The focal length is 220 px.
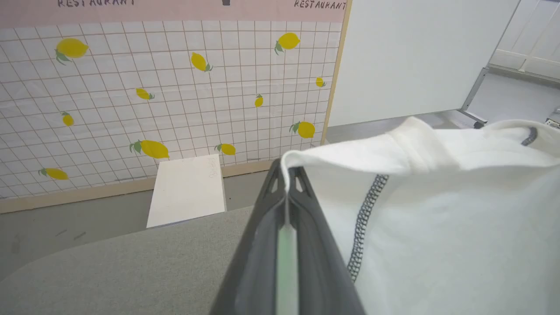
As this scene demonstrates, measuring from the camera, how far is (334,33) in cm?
70.6

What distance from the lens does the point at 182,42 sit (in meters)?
0.593

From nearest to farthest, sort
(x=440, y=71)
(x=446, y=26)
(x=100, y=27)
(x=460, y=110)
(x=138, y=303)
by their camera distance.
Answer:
1. (x=138, y=303)
2. (x=100, y=27)
3. (x=446, y=26)
4. (x=440, y=71)
5. (x=460, y=110)

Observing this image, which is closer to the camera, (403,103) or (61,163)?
(61,163)

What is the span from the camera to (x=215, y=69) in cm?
66.3

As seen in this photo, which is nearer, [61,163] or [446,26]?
[61,163]

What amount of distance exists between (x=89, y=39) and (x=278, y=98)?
0.556 metres

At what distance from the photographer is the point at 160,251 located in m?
0.336

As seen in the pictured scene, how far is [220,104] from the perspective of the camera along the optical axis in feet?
2.414

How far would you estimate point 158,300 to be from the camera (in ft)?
0.913

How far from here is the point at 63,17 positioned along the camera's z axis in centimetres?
47.8

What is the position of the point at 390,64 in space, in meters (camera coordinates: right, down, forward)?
(0.553, -0.423, 1.054)

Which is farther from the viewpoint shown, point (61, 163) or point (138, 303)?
point (61, 163)

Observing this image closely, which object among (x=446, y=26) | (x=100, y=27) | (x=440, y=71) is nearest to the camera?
(x=100, y=27)

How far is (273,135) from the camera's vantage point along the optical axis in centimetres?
88.3

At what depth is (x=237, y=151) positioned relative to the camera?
2.891 feet

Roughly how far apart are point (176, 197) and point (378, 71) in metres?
1.053

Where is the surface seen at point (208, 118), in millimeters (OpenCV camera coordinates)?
(-248, -110, 753)

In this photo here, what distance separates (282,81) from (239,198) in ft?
1.611

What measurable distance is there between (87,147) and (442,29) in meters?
1.589

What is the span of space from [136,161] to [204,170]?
9.83 inches

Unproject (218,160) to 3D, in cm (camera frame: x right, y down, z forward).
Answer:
(-23.6, 4.1, 82.8)

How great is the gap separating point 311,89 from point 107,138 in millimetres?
719
